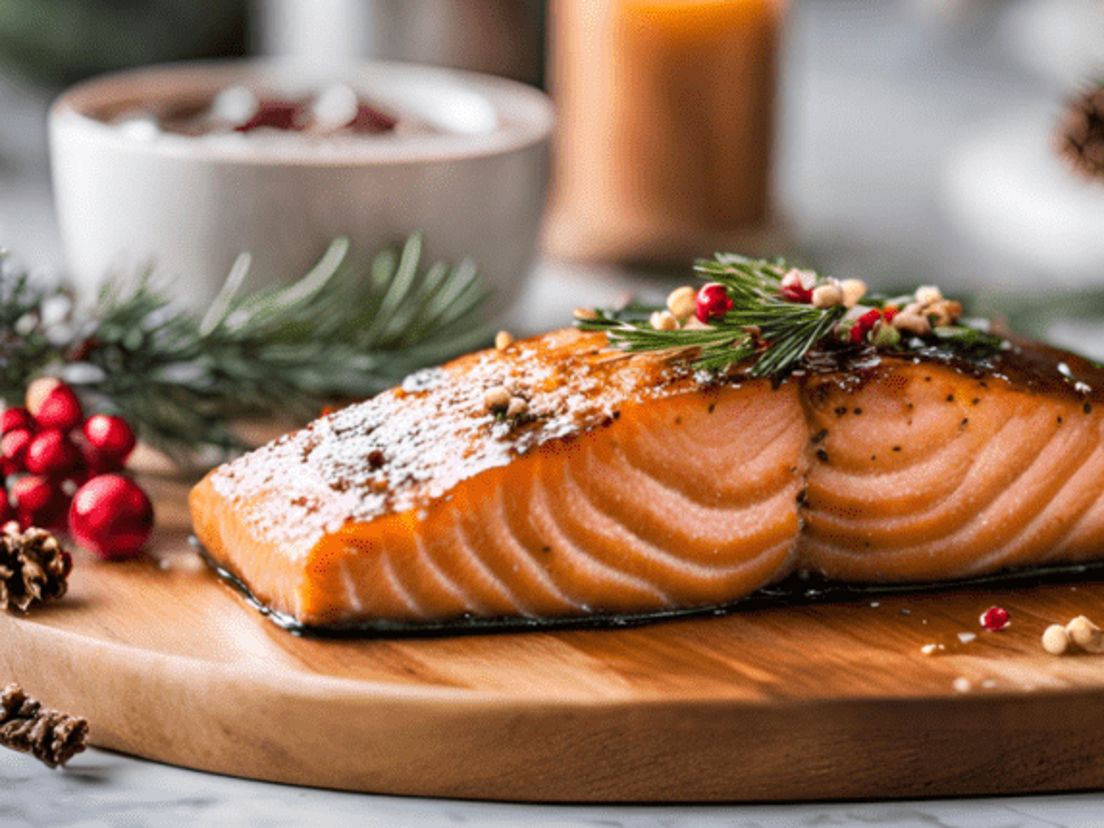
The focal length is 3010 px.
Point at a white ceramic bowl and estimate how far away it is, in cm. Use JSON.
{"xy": [299, 176], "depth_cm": 67.6}
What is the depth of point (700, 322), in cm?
59.9
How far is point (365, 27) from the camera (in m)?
0.812
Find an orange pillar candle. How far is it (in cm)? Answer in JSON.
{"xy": [661, 89], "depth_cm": 83.7}
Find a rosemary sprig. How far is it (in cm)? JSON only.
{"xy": [781, 320], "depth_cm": 59.3}
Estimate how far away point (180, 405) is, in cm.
64.3
